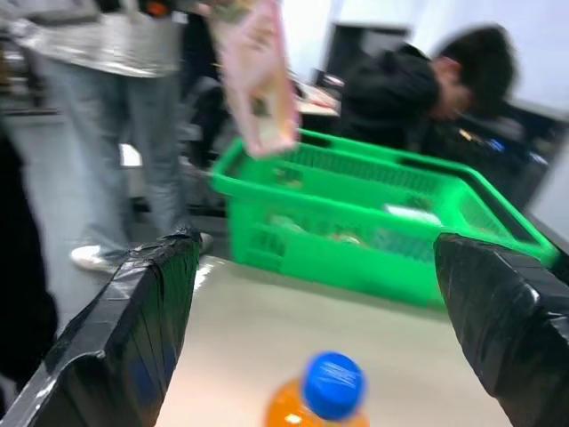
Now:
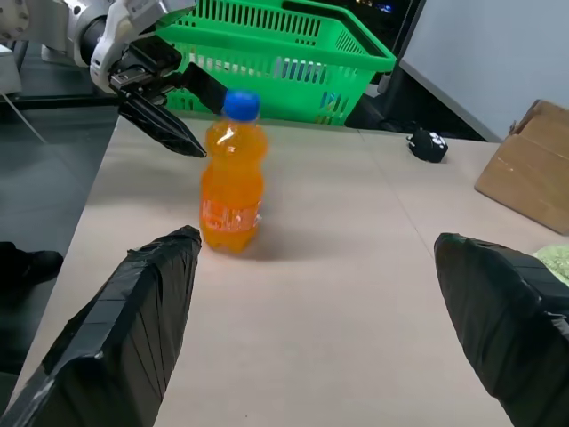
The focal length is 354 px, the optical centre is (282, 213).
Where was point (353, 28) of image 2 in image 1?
[481, 193]
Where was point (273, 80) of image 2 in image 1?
[375, 252]
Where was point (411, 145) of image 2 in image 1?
out of view
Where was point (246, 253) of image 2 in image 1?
out of view
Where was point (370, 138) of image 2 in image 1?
hidden
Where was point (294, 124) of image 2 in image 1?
[398, 308]
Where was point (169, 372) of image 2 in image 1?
on the gripper
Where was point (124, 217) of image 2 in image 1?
out of view
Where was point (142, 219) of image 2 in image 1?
out of view
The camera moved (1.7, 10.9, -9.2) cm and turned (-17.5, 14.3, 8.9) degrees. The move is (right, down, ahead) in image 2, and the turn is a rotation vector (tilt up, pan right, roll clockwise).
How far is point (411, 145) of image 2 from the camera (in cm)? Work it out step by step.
In image 1: out of view, so can't triangulate
Depth by eye ≈ 58.0 cm
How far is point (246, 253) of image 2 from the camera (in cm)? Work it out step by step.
In image 1: out of view, so can't triangulate
Depth by eye ≈ 36.0 cm
